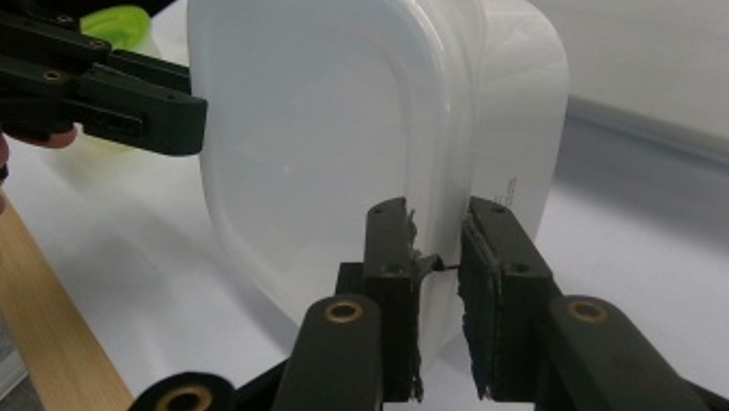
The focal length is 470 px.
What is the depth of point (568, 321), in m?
0.067
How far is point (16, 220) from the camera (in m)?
0.322
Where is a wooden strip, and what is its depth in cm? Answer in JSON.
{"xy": [87, 399], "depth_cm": 22.6}
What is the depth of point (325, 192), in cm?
15.5
